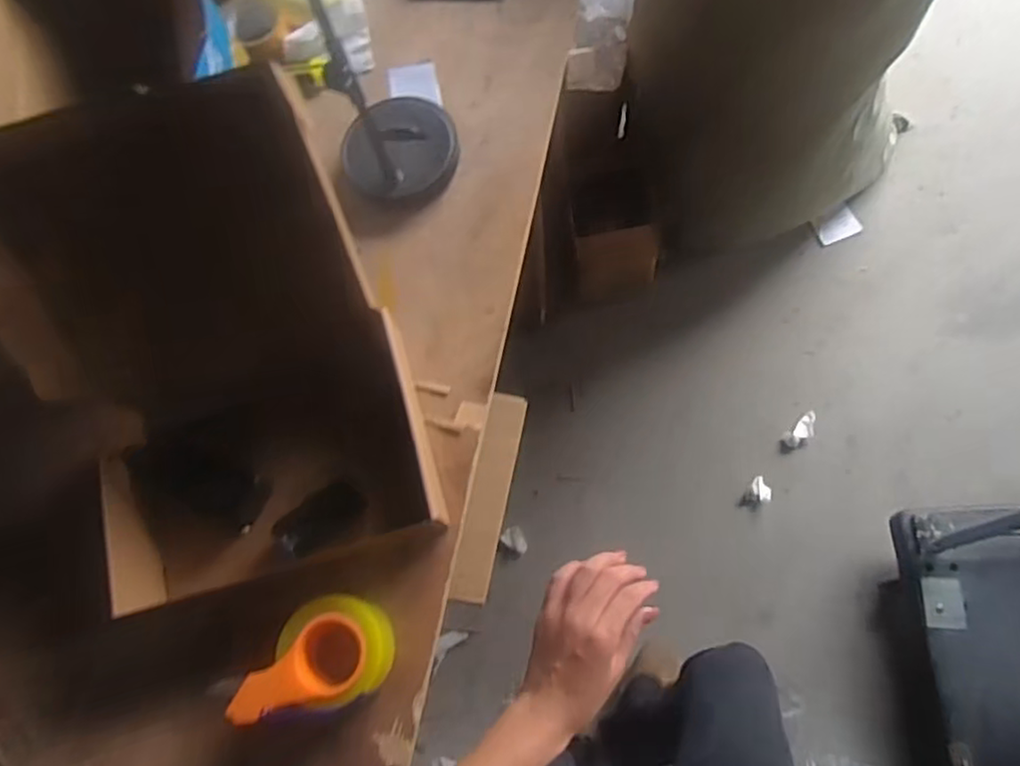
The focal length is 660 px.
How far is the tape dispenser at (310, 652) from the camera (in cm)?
70.4
